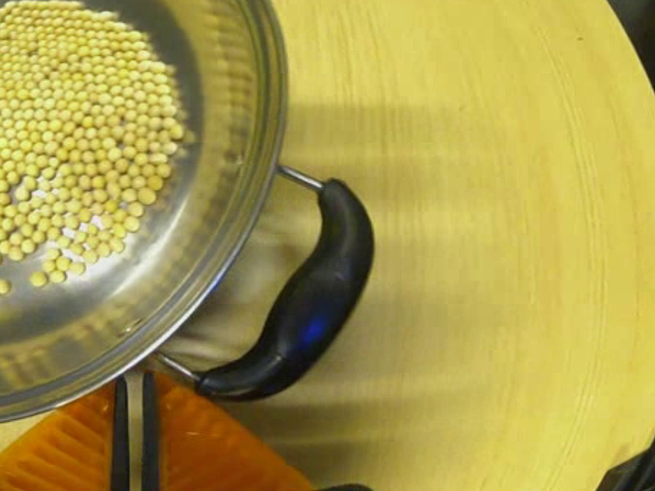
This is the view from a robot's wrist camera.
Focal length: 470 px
<question>What's the camera depth reading for point column 292, row 49 (meters)? No need to be exact.</question>
<answer>0.23</answer>
<question>At what distance from the camera does point column 20, row 114 appear (meters)? No need to be exact.</question>
<answer>0.17</answer>
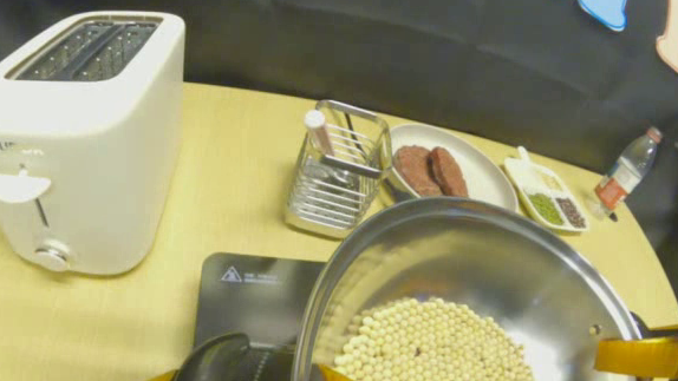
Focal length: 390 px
<question>What's the camera depth reading for the counter at pixel column 15, row 345 (meters)? No need to be exact.</question>
<answer>0.17</answer>
<question>At what distance from the camera does point column 5, row 210 appear (meters)? No need to be exact.</question>
<answer>0.17</answer>
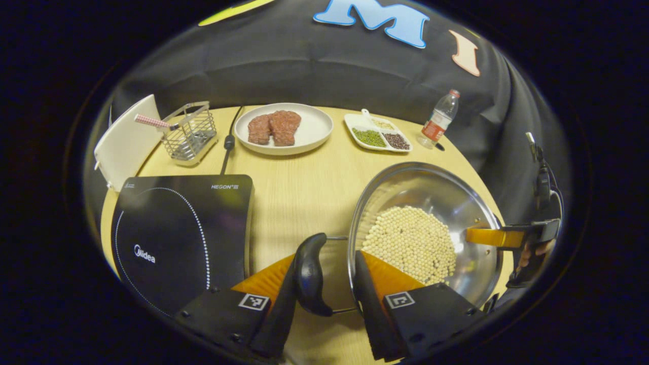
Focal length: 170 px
<question>What's the camera depth reading for the wooden table at pixel column 299, row 187 (meters)? No need to be exact.</question>
<answer>0.25</answer>
<question>At what distance from the camera does point column 196, row 145 appear (meters)? No need to be exact.</question>
<answer>0.22</answer>
